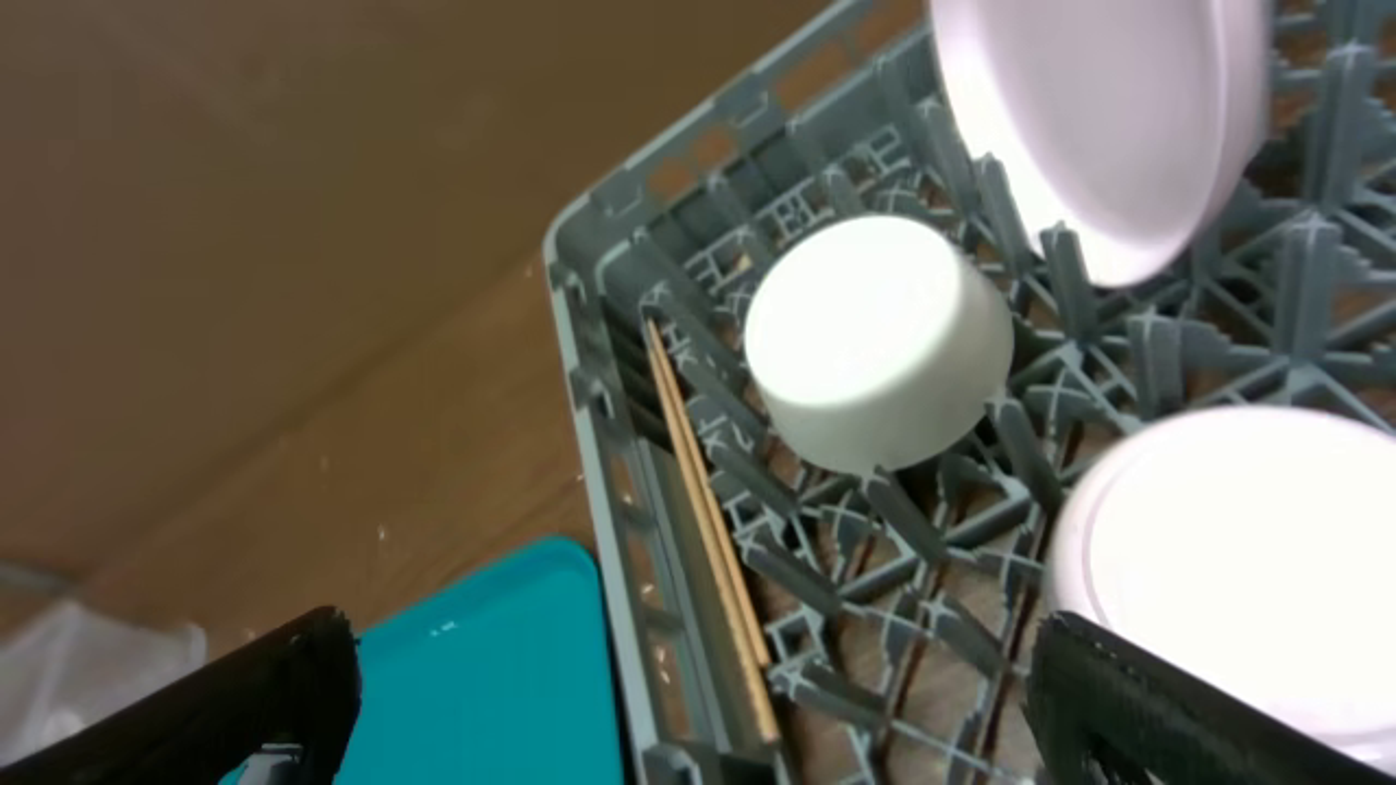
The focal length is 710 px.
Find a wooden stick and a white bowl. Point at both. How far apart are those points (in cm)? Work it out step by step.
Wooden stick: at (757, 685), depth ≈ 30.9 cm
White bowl: at (880, 325), depth ≈ 28.3 cm
Offset across the image ≈ 16.2 cm
Depth offset = 30.9 - 28.3 = 2.6 cm
Straight-line distance = √(offset across the image² + depth offset²) = √(16.2² + 2.6²) = 16.4 cm
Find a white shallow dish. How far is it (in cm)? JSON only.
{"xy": [1106, 90], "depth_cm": 26.8}
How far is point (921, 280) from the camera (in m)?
0.282
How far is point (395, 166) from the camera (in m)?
0.580
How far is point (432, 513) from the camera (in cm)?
54.6
